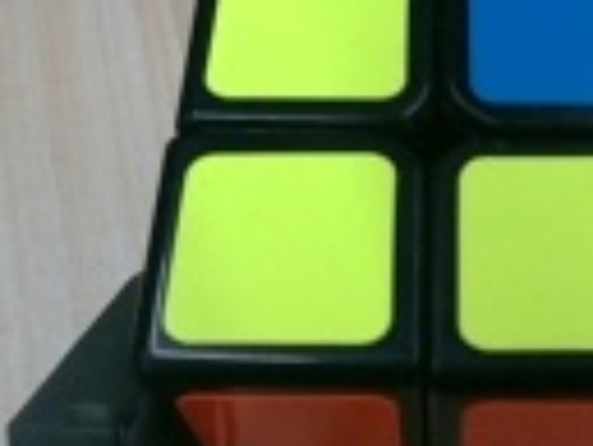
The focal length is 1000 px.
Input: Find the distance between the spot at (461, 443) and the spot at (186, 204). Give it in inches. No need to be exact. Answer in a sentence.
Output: The spot at (186, 204) lies at a distance from the spot at (461, 443) of about 1 in.
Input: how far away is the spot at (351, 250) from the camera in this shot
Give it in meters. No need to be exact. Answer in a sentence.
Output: The spot at (351, 250) has a depth from the camera of 0.06 m.
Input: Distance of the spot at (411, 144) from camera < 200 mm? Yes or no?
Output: yes
